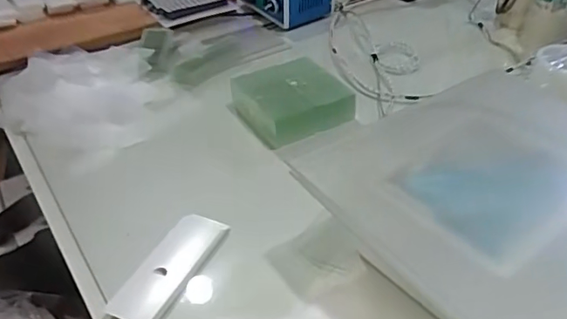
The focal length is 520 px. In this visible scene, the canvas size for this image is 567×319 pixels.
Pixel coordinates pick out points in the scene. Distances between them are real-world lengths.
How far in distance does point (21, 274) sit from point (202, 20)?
55.5cm

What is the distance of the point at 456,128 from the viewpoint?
1.887ft

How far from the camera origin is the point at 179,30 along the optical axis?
101.8 cm

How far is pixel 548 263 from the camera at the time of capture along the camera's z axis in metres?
0.452

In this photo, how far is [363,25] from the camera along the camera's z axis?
3.521ft

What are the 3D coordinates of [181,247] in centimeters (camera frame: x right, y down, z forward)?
(-11.6, 10.0, 59.7)

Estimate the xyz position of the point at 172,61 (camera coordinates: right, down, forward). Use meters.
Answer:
(-0.188, -0.166, 0.897)

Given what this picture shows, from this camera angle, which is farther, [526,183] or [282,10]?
[282,10]

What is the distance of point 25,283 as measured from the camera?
0.767 metres

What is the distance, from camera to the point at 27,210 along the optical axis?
3.031ft

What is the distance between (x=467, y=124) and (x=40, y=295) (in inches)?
24.65

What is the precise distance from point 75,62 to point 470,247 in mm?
684

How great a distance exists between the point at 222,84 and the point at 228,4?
25.8 cm

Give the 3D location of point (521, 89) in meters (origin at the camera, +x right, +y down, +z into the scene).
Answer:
(0.291, -0.086, 0.633)

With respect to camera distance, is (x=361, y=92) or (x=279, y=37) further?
(x=279, y=37)

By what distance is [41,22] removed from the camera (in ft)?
3.321

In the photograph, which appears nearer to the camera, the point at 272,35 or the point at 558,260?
the point at 558,260

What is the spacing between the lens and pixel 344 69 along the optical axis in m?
0.911

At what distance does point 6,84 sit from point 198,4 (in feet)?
1.264

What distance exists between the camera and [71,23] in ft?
3.297

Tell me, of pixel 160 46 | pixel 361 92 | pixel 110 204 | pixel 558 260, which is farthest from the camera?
pixel 160 46

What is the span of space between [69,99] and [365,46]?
50.5 centimetres

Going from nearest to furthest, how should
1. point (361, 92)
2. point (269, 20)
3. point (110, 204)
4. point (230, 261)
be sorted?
point (230, 261)
point (110, 204)
point (361, 92)
point (269, 20)
